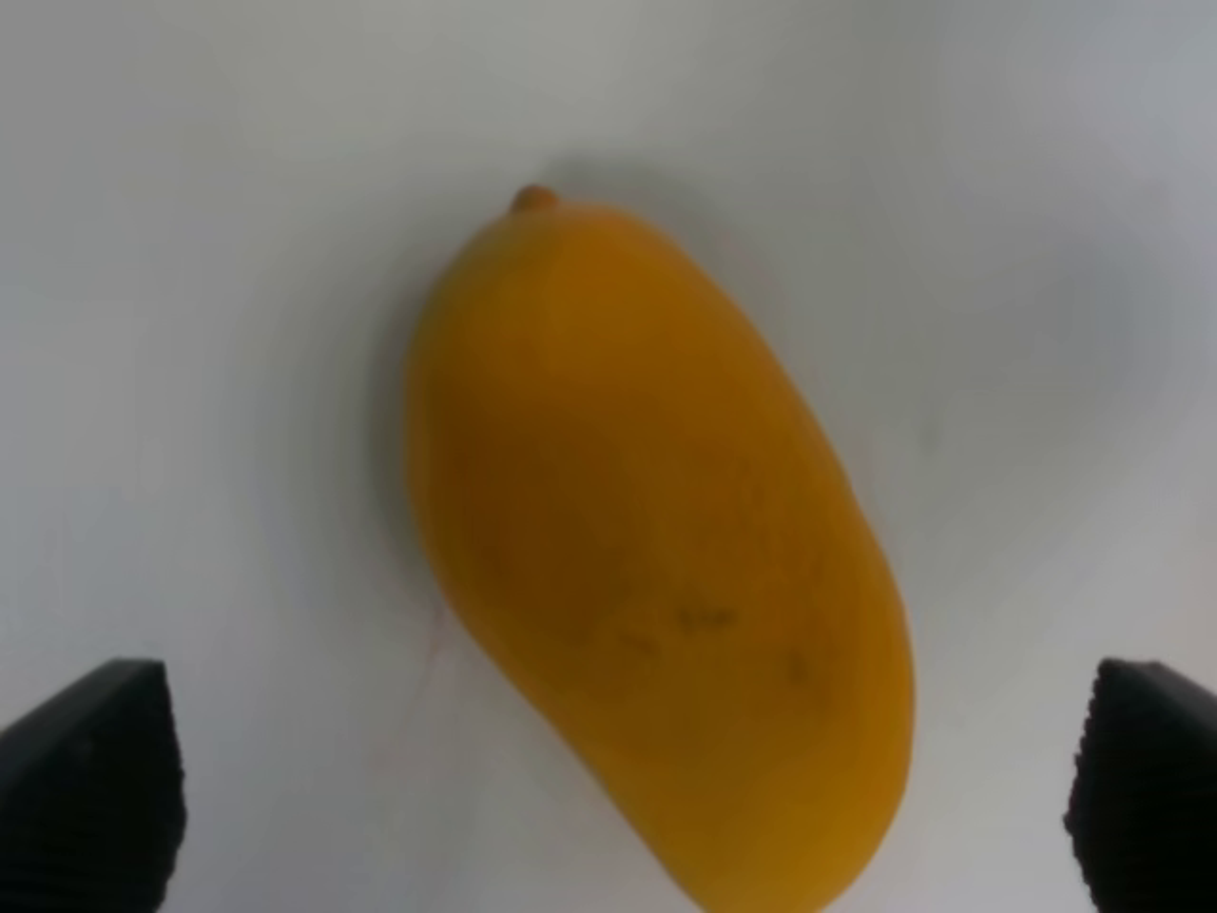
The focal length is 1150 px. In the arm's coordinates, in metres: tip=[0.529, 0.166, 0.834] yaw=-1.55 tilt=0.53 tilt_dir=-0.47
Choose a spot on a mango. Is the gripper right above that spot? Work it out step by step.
Mango: pixel (647, 554)
Spot straight below the gripper: (515, 679)
Error right in the picture ≈ 0.014 m
Error up in the picture ≈ 0.020 m
Picture right, in the arm's axes = (cos(yaw), sin(yaw)) = (cos(-1.55), sin(-1.55)) = (0.021, -1.000)
Picture up, in the arm's axes = (-sin(yaw), cos(yaw)) = (1.000, 0.021)
Move = error right × picture right + error up × picture up = 0.014 × (0.021, -1.000) + 0.020 × (1.000, 0.021) = (0.020, -0.014) m
Goal = tip + move = (0.529, 0.166) + (0.020, -0.014) = (0.549, 0.152) m
Distance to move = √(0.020² + (-0.014)²) = 0.024 m
Lined up (within 0.02 m)? 0.024 ≥ 0.02, so no
